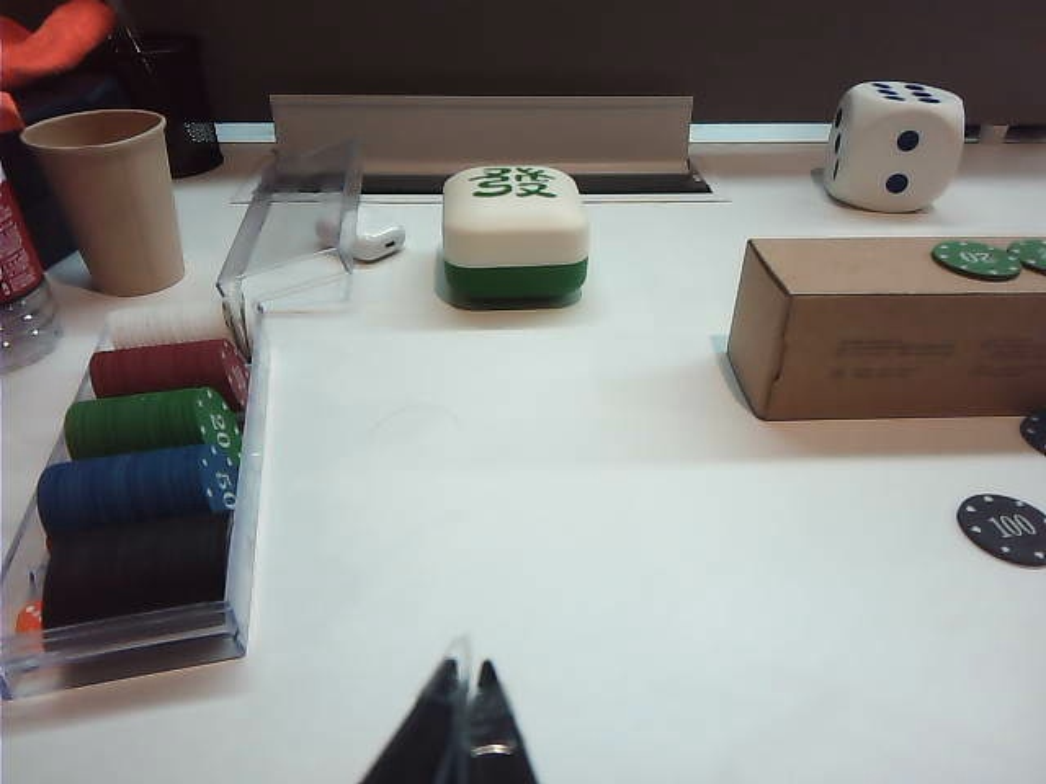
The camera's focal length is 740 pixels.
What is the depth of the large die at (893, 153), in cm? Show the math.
Actual span ≈ 10.0 cm
Edge pixels: (884, 212), (905, 83)
Span in pixels = √((905 - 884)² + (212 - 83)²) = 131 px
Distance = focal length · actual span / span in pixels = 740 · 10.0 / 131 = 56.5 cm
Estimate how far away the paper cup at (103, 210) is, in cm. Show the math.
Actual span ≈ 10.8 cm
Edge pixels: (90, 111), (115, 294)
Span in pixels = √((115 - 90)² + (294 - 111)²) = 185 px
Distance = focal length · actual span / span in pixels = 740 · 10.8 / 185 = 43.2 cm
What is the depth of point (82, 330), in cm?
42.5
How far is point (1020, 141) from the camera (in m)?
0.749
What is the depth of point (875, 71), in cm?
69.0
